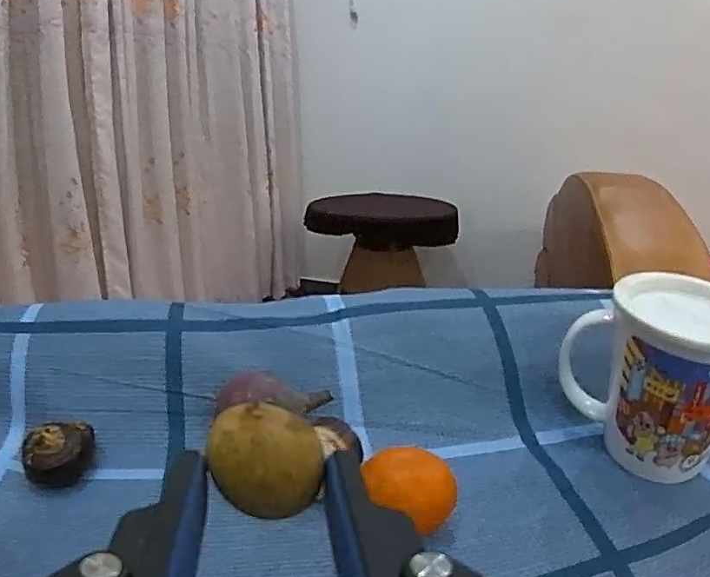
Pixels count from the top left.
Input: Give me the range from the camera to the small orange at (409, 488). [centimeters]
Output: The camera is 21.9 centimeters from the small orange at (409, 488).
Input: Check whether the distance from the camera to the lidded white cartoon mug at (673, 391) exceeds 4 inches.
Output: yes
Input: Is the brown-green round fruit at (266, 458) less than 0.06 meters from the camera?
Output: no
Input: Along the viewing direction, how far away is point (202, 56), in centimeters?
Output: Point (202, 56) sits about 181.6 centimeters away.
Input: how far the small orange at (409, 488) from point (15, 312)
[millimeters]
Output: They're about 286 millimeters apart.
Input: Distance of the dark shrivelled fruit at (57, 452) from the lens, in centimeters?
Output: About 23.8 centimeters.
